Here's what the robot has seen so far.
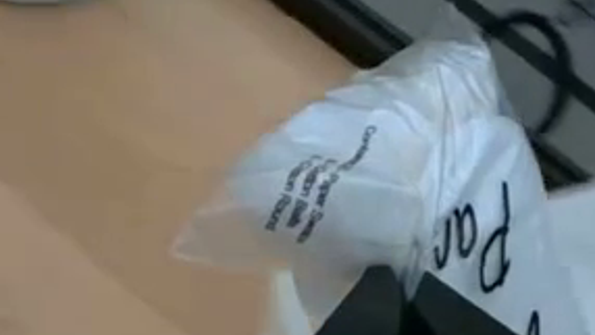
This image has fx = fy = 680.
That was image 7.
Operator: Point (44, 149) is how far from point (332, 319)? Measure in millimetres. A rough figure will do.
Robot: 221mm
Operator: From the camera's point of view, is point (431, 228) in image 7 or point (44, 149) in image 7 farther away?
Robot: point (44, 149) in image 7
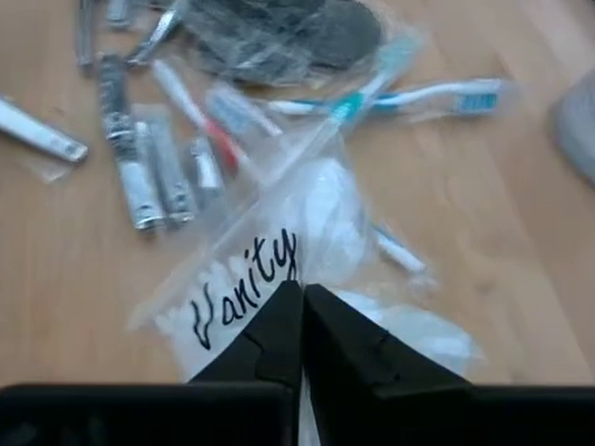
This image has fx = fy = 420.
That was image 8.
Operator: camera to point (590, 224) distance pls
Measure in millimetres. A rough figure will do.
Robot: 284mm
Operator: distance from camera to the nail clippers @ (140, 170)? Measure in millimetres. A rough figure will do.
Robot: 226mm
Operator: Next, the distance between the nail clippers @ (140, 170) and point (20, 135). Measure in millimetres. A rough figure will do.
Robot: 72mm
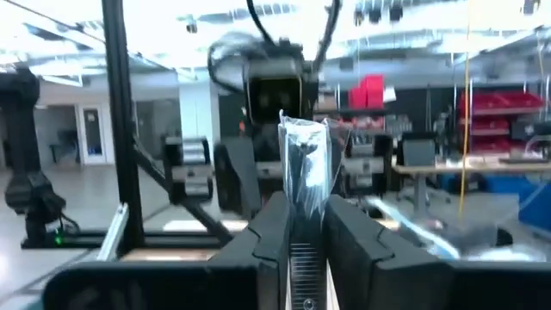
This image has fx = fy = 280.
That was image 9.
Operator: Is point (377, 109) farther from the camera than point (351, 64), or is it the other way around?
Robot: point (351, 64)
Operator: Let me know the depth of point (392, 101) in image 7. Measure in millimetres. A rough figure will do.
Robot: 121mm
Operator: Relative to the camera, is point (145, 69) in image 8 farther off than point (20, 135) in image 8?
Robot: yes
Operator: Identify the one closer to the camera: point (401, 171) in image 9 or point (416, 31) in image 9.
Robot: point (401, 171) in image 9
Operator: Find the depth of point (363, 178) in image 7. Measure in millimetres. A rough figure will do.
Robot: 109mm
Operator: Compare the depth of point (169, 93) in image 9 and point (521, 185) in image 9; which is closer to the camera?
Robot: point (521, 185) in image 9
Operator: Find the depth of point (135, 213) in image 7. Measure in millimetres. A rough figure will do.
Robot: 272mm
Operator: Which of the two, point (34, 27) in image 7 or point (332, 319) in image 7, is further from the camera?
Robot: point (34, 27) in image 7
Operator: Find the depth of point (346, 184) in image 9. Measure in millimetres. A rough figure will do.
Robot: 232mm
